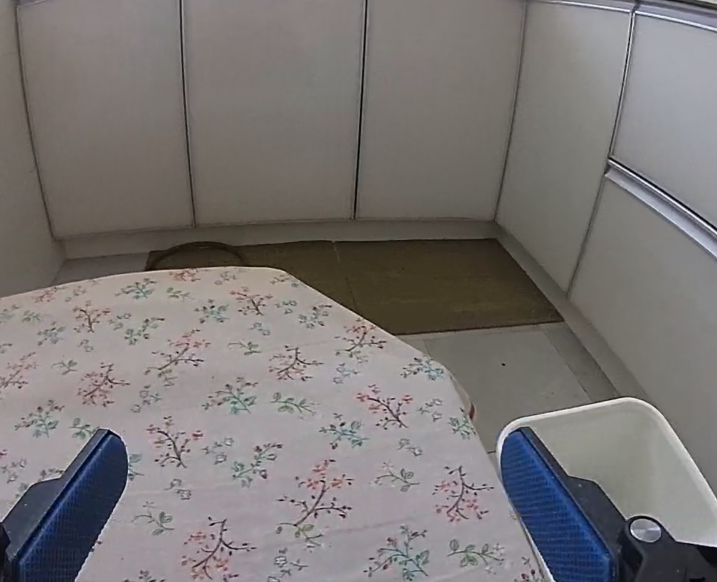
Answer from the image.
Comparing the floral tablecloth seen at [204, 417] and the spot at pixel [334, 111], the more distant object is the spot at pixel [334, 111].
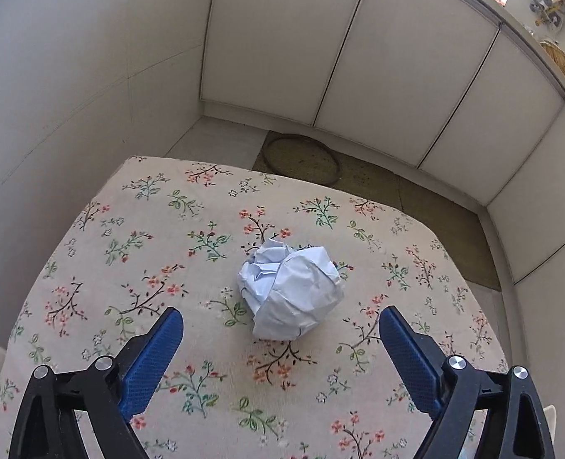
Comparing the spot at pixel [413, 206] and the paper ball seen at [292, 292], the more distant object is the spot at pixel [413, 206].
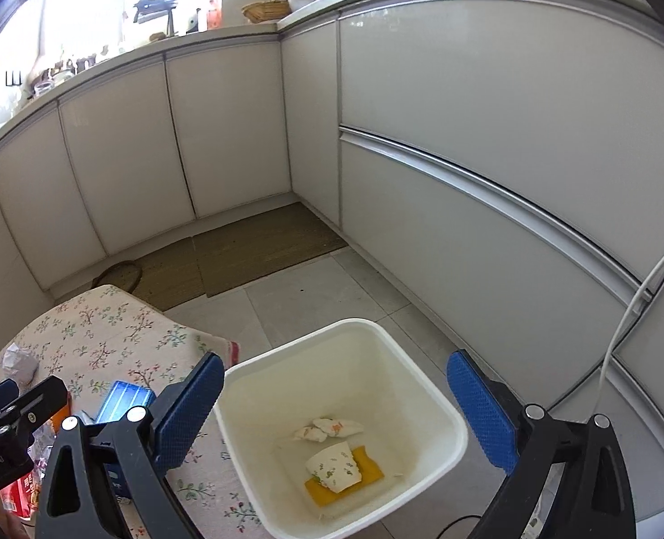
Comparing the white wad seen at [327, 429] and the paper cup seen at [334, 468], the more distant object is the white wad.
